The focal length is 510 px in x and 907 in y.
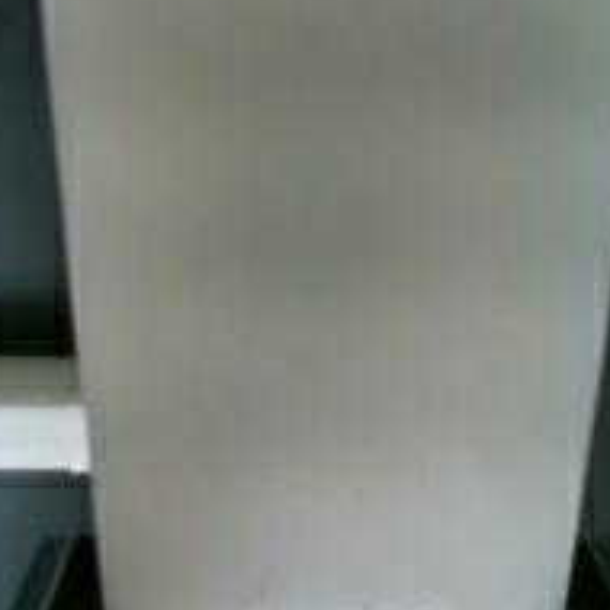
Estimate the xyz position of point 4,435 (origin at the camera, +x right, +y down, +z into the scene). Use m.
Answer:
(-0.153, 0.037, 0.255)

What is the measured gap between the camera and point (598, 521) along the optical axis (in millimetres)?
337

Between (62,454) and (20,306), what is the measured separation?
0.049 metres

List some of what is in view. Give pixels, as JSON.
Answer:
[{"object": "block", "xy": [329, 303]}]

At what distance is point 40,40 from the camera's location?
0.761 ft

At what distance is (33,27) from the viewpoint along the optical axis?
0.230 metres

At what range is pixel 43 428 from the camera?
25.4 centimetres

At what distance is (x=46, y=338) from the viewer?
0.873 ft

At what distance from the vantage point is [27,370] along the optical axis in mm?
262

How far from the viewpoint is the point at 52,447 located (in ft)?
0.840

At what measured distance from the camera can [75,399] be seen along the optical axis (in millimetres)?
256

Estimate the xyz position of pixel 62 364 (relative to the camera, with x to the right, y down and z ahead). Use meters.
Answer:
(-0.129, 0.018, 0.267)

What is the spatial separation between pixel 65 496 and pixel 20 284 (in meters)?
0.072
